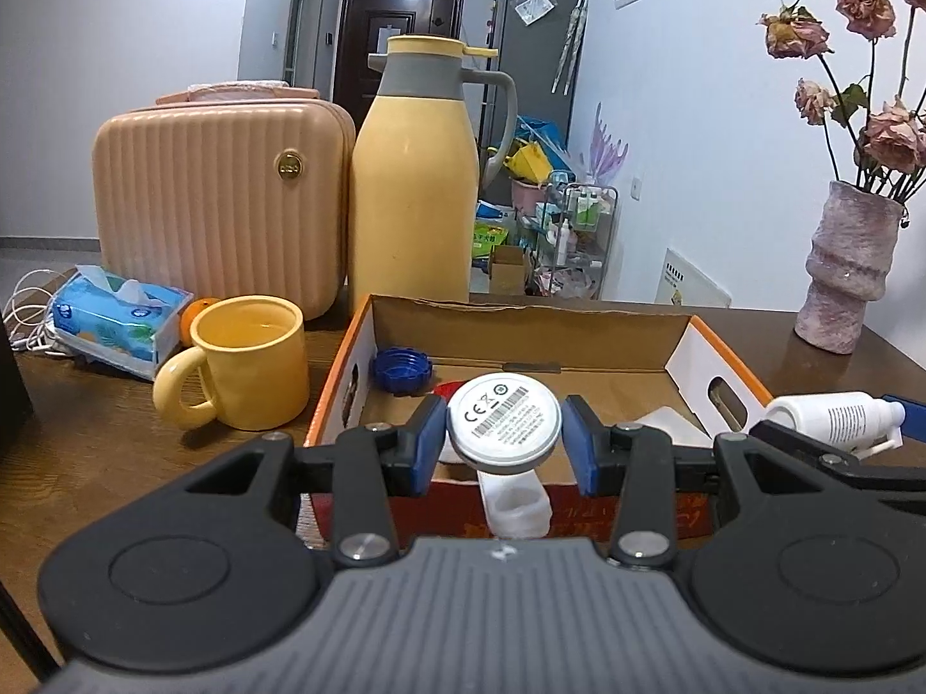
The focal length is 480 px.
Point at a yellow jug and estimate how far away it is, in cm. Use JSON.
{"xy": [412, 196], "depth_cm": 45.4}
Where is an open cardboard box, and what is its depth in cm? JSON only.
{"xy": [527, 324], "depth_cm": 45.7}
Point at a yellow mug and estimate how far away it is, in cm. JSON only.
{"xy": [245, 362], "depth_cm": 30.7}
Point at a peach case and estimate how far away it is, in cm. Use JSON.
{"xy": [220, 196], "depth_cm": 41.2}
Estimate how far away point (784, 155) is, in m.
1.007
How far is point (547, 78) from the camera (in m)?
2.828
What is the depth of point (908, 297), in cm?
61.4
